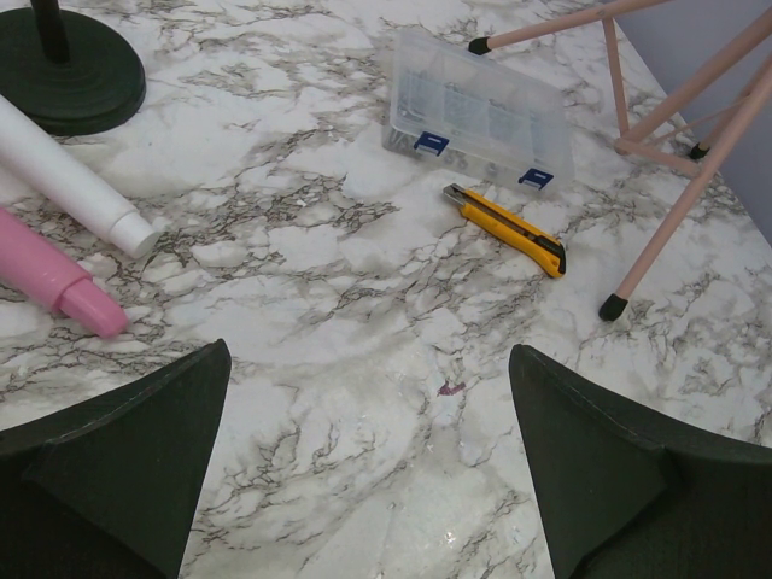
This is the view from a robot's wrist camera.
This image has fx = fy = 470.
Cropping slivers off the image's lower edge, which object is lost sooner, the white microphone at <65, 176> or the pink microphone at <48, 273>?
the pink microphone

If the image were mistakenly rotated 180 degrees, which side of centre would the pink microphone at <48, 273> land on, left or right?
right

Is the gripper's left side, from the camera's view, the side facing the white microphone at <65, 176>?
yes

